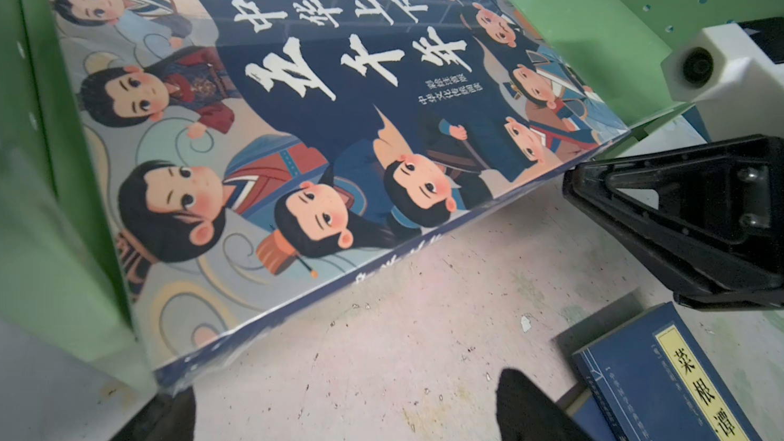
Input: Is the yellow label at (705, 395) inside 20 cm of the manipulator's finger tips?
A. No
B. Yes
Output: A
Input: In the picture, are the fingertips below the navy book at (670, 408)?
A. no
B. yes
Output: A
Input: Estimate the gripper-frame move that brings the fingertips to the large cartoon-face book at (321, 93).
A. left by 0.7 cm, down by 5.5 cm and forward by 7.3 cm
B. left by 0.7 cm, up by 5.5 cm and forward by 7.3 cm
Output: B
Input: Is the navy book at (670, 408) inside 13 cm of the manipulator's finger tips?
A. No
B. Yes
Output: A
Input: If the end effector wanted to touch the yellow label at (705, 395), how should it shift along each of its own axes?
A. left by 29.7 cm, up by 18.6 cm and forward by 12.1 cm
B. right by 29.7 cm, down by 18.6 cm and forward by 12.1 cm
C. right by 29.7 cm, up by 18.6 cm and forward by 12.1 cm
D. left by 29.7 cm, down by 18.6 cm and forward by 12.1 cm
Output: B
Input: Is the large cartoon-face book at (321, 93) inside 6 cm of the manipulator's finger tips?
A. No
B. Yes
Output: A
